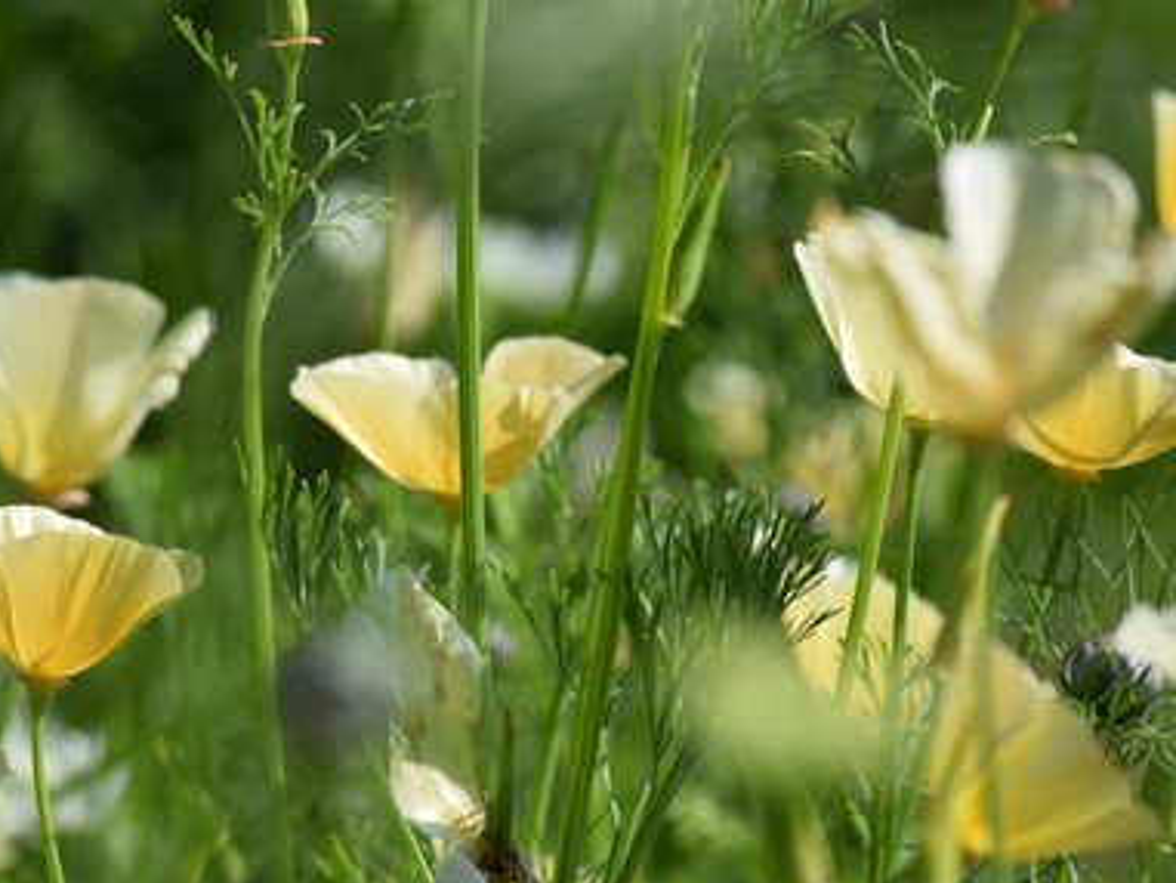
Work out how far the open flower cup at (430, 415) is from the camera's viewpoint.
About 79.6 centimeters.

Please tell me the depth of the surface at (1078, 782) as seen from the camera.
About 65.8 centimeters.

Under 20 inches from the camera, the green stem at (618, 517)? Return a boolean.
False

